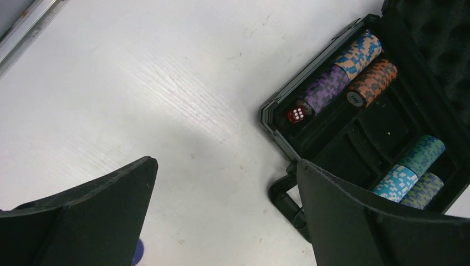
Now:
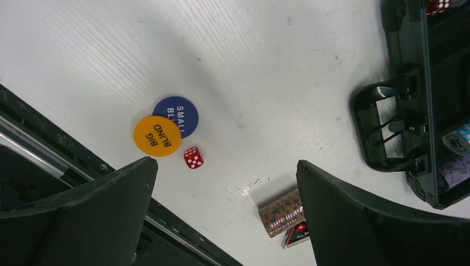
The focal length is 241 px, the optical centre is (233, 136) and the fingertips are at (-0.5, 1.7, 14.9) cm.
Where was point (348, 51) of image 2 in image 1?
[249, 161]
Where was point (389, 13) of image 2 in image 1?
[264, 130]
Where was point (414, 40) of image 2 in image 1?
[287, 147]
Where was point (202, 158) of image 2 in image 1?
out of view
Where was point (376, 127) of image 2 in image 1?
[296, 211]
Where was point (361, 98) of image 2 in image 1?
[277, 188]
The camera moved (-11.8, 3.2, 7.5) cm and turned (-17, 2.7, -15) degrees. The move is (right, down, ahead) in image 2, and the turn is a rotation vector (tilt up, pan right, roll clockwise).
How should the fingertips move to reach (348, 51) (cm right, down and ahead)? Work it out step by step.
Match in image 1: (249, 161)
Lens distortion: small
Without the rotation = (249, 161) rotated by (17, -2.7, 15) degrees = (240, 92)
Disparity in x = 240 - 348 = -108 px
Pixels from centre = 240 - 233 = 7 px
Depth = (focal length * move right - pixels from centre * move ahead) / disparity = (241 * (-11.8) - 7 * 7.5) / (-108) = (-2843.8 - 52.5) / (-108) = -2896.3 / (-108) = 26.8 cm
Right of the camera = (x - centre x) * depth / focal length = (348 - 233) * 26.8 / 241 = 12.8 cm
Down from the camera = (y - centre y) * depth / focal length = (51 - 136) * 26.8 / 241 = -9.5 cm
From the fingertips = (right, down, depth) - fingertips = (12.8, -9.5, 26.8) - (-0.5, 1.7, 14.9) = (13.3, -11.2, 11.9) cm
Between the fingers? no
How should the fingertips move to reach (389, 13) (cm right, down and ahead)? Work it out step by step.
Match in image 1: (264, 130)
Lens distortion: small
Without the rotation = (264, 130) rotated by (17, -2.7, 15) degrees = (264, 64)
Disparity in x = 264 - 389 = -125 px
Pixels from centre = 264 - 233 = 31 px
Depth = (focal length * move right - pixels from centre * move ahead) / disparity = (241 * (-11.8) - 31 * 7.5) / (-125) = (-2843.8 - 232.5) / (-125) = -3076.3 / (-125) = 24.6 cm
Right of the camera: about 16.2 cm
Down from the camera: about -12.8 cm
From the fingertips = (right, down, depth) - fingertips = (16.2, -12.8, 24.6) - (-0.5, 1.7, 14.9) = (16.7, -14.5, 9.7) cm
Between the fingers? no
